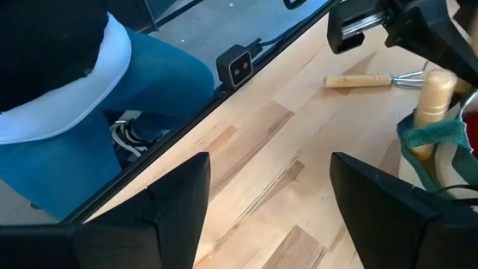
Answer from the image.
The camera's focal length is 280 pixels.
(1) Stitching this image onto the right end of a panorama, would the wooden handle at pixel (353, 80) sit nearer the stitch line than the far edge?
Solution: No.
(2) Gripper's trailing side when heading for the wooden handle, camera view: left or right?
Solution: Left.
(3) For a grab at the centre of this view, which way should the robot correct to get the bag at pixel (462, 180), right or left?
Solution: Right.
